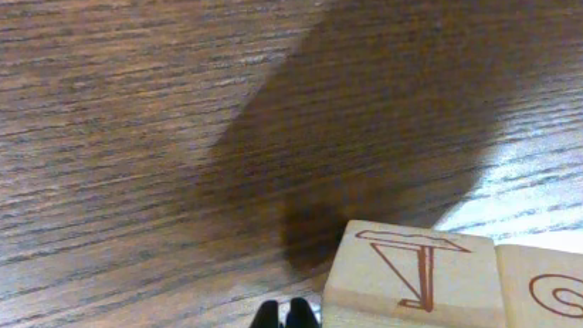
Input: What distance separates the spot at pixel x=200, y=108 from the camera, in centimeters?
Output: 8.7 cm
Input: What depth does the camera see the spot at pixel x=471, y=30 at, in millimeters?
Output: 99 mm
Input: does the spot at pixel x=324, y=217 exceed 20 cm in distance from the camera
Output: No
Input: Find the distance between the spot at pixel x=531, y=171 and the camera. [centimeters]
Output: 12.0 cm
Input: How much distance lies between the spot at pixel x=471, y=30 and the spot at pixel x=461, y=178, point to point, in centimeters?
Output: 3.6 cm
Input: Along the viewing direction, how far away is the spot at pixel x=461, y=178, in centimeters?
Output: 11.3 cm
